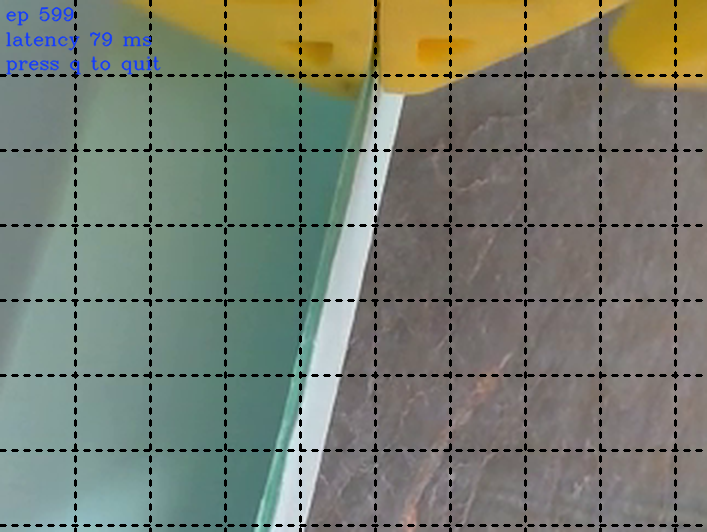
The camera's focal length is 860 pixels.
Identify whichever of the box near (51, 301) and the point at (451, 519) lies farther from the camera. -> point at (451, 519)
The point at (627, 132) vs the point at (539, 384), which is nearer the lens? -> point at (539, 384)
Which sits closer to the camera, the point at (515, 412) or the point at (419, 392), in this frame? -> point at (419, 392)
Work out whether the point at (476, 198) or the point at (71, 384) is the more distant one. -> point at (476, 198)
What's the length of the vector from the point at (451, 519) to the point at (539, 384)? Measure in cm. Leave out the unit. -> 9.3
